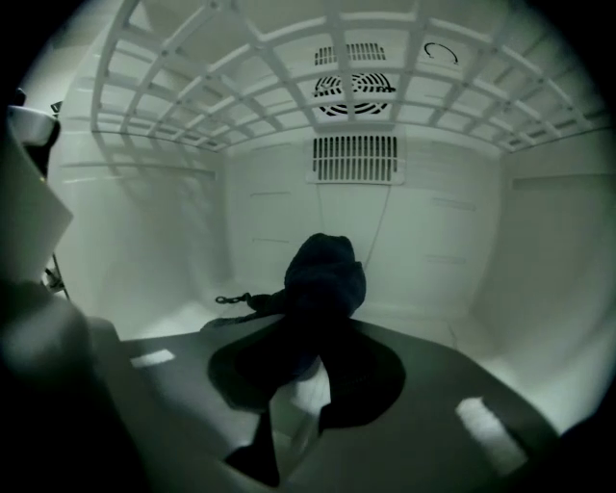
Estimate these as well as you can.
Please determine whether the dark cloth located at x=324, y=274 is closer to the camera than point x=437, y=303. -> yes
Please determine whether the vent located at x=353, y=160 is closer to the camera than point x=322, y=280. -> no
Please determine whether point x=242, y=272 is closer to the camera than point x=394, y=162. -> no
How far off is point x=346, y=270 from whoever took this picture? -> approximately 10.0 centimeters
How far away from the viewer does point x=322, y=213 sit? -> approximately 15.8 centimeters
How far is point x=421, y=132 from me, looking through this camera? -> approximately 10.6 centimeters
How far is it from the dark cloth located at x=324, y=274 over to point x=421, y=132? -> approximately 17.0 centimeters
